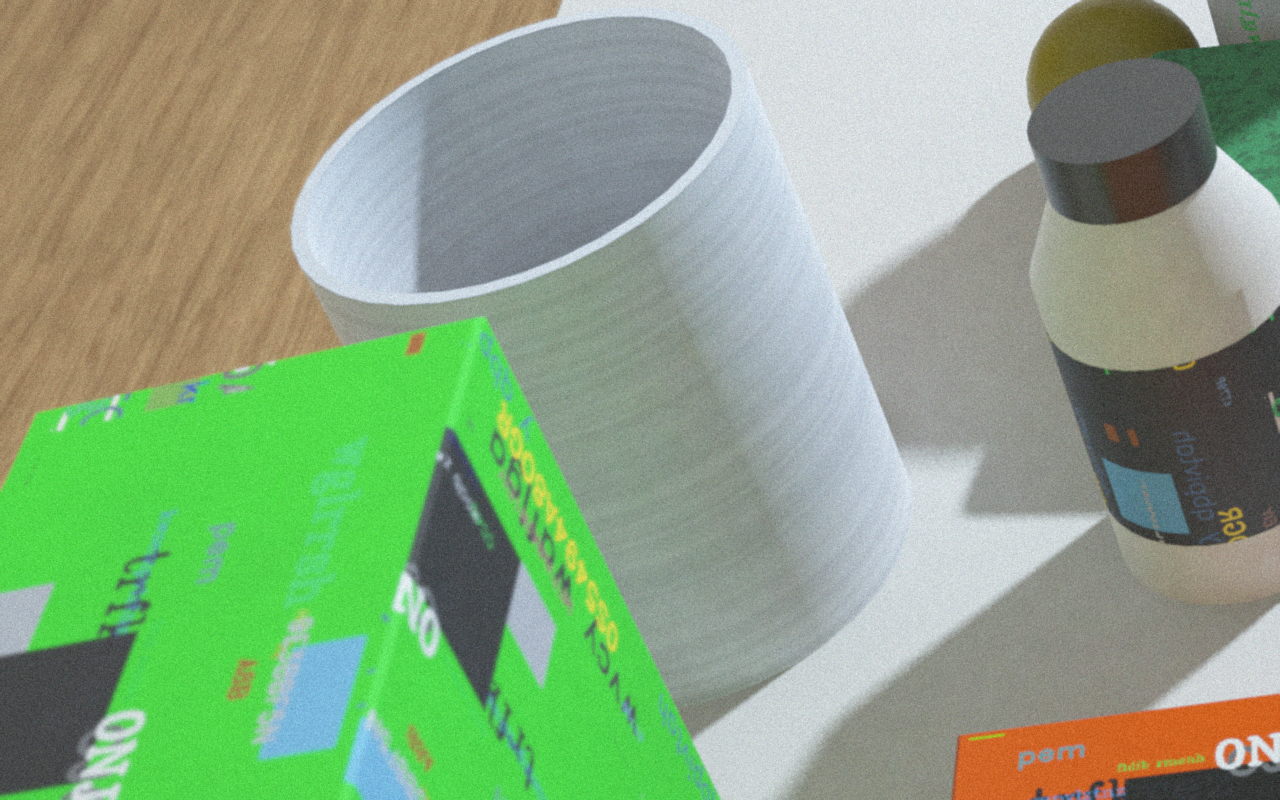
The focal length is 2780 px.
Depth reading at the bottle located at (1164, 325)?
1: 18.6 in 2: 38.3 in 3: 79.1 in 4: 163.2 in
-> 1
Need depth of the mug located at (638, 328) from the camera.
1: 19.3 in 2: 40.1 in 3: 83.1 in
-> 1
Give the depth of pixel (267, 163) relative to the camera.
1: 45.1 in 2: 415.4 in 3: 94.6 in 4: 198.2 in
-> 3
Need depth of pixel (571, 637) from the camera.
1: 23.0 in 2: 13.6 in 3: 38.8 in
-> 2
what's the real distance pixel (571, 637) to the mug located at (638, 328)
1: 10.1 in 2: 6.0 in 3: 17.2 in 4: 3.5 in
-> 2
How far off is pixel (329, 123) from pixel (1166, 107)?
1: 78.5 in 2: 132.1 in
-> 1
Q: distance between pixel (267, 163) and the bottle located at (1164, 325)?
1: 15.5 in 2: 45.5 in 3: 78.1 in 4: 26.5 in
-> 3
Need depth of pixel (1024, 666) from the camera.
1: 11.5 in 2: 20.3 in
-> 2
